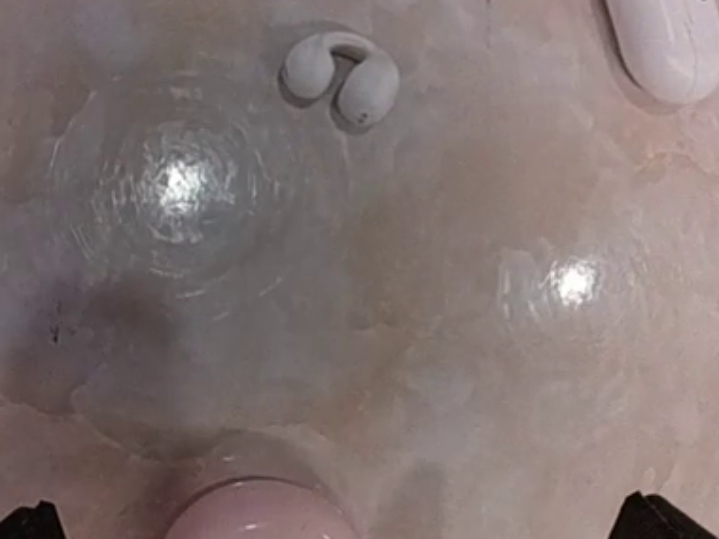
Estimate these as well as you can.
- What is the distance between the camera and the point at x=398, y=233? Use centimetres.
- The camera is 16.7 centimetres from the point at x=398, y=233.
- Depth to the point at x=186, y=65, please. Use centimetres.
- The camera is 15.1 centimetres from the point at x=186, y=65.
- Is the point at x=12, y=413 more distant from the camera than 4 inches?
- yes
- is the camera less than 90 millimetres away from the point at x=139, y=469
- no
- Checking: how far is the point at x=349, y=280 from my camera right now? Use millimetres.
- Approximately 163 millimetres.
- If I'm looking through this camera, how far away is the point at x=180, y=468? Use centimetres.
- The depth is 14.9 centimetres.
